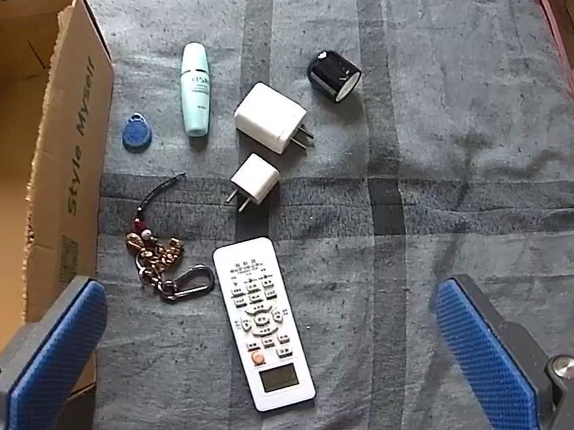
To grasp the long white remote control, the gripper must open about 0.05 m.
Relative to the camera, the keychain sits at a depth of 0.33 m.
The 3D distance between the keychain at (155,258) and the long white remote control at (250,279) comes to 0.08 m.
